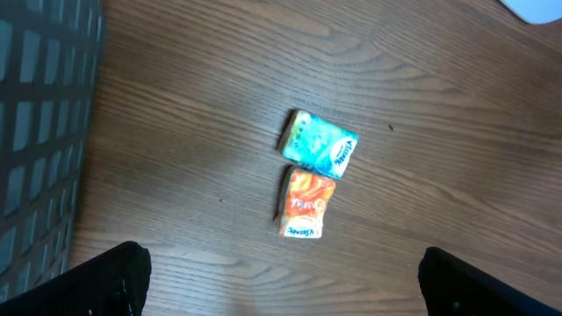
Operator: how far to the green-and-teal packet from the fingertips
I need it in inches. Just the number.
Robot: 8.5
